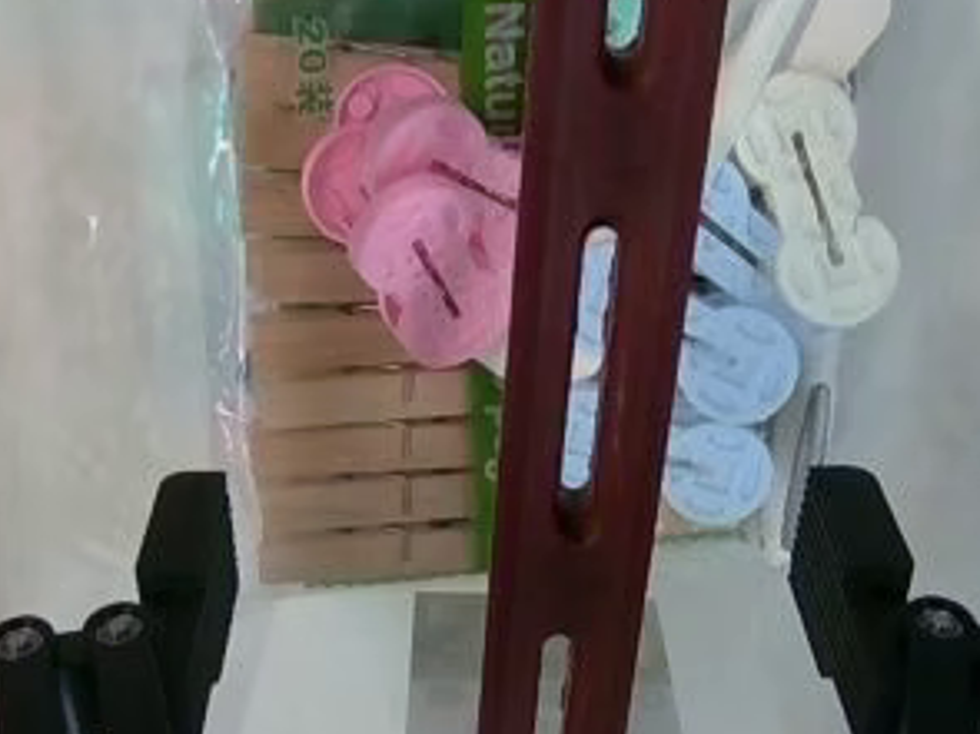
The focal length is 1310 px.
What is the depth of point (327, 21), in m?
0.278
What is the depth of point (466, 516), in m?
0.325
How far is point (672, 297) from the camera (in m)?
0.138
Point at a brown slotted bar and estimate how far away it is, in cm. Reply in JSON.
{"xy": [619, 124], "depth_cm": 13.0}
